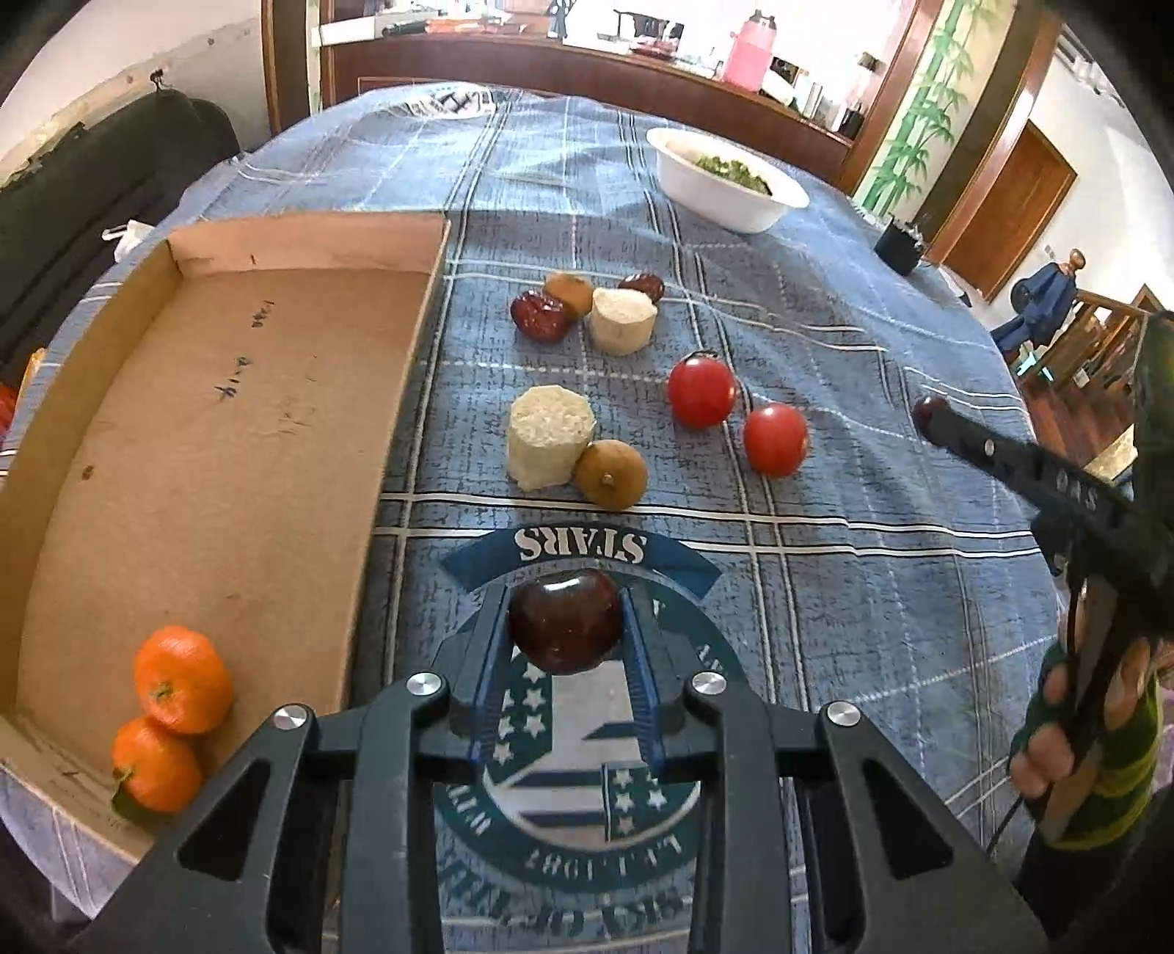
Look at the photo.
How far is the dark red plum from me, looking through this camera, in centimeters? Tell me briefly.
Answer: 11 cm, roughly.
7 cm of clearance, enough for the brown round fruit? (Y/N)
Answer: Y
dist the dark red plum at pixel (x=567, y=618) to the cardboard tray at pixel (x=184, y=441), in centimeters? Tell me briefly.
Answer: My estimate is 19 cm.
